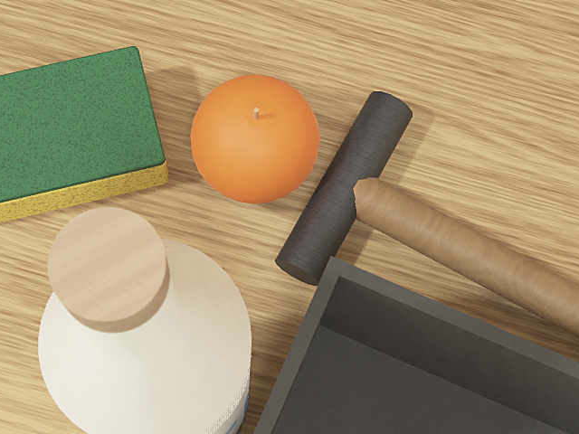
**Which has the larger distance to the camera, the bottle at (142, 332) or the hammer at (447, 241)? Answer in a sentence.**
Comparing the hammer at (447, 241) and the bottle at (142, 332), the more distant object is the hammer.

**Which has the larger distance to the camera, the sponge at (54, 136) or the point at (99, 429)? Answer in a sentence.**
Comparing the point at (99, 429) and the sponge at (54, 136), the more distant object is the sponge at (54, 136).

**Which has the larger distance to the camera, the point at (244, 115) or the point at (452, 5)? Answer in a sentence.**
Comparing the point at (452, 5) and the point at (244, 115), the more distant object is the point at (452, 5).

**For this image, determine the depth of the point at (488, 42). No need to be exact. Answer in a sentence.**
The point at (488, 42) sits 63 centimetres from the camera.

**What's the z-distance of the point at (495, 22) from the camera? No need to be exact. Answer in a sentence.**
The point at (495, 22) appears at a camera distance of 63 centimetres.

